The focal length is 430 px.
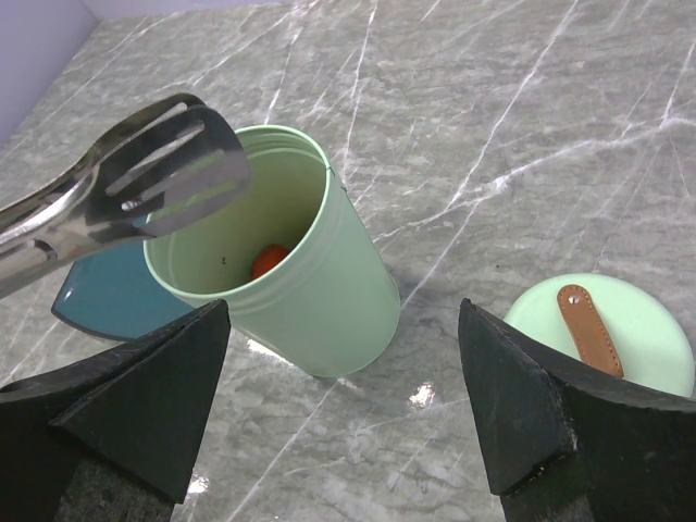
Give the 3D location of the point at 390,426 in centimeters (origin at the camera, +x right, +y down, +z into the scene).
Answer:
(2.4, 11.5, 29.3)

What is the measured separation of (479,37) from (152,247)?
1.273ft

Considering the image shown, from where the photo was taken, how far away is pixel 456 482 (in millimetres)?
266

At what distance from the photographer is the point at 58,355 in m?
0.42

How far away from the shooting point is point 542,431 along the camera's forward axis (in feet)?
0.26

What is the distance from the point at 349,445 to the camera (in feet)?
0.97

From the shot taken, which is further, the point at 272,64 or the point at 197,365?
the point at 272,64

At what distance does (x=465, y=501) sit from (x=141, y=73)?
2.206 ft

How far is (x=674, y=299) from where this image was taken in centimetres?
27.4

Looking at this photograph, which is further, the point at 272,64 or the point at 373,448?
the point at 272,64

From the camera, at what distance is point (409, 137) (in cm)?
40.6

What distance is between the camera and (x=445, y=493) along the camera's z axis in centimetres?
26.5

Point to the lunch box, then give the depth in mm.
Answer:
[314,294], 219 mm

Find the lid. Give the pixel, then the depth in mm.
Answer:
(598, 333), 244 mm

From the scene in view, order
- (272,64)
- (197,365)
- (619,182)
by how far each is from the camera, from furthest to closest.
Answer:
(272,64)
(619,182)
(197,365)

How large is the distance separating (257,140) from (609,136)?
0.919ft

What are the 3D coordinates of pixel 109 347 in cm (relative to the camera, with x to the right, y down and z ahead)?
(-23.4, 8.4, 40.3)

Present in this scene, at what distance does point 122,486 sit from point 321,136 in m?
0.40

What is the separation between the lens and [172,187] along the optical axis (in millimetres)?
179
